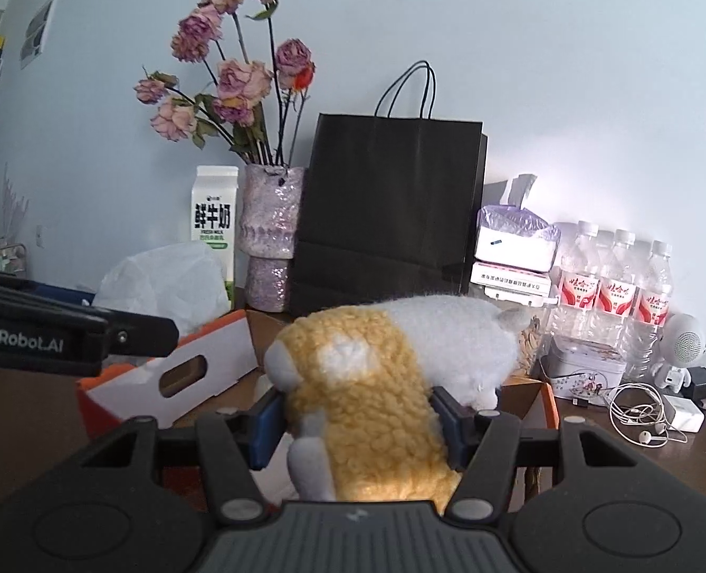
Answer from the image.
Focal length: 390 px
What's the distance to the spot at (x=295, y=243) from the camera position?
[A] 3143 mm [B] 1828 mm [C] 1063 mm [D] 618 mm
D
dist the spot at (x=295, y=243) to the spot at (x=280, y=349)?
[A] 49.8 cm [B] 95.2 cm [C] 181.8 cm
A
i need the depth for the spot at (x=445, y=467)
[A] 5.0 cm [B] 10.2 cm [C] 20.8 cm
B
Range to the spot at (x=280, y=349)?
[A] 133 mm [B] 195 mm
A
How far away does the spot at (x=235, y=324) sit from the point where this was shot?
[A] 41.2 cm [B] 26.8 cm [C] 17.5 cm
A
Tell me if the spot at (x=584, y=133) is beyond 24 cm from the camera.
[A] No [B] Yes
B
